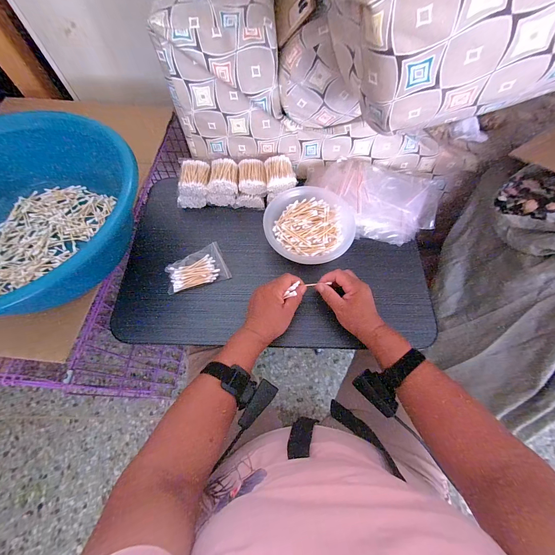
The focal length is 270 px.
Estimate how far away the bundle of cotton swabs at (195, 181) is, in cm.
56.7
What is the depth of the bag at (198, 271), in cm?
50.4
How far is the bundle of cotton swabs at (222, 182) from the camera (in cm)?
57.0
